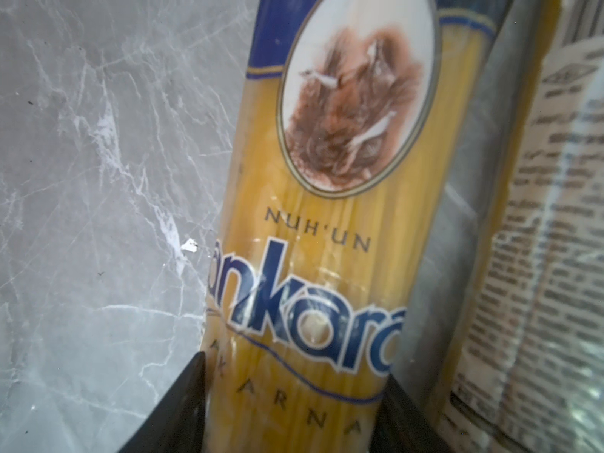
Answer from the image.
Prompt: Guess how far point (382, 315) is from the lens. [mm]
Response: Roughly 62 millimetres.

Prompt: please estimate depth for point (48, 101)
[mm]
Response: Roughly 125 millimetres.

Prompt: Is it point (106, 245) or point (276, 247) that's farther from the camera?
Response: Point (106, 245).

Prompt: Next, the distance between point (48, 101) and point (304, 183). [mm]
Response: Roughly 155 millimetres.

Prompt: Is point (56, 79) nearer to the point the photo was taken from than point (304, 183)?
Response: Nope.

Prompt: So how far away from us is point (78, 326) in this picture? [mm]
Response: Roughly 126 millimetres.

